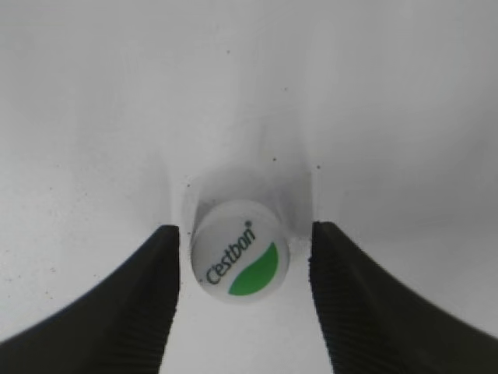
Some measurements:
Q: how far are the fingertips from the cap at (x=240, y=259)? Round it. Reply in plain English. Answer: The gap from the gripper tips to the cap at (x=240, y=259) is around 1 centimetre.
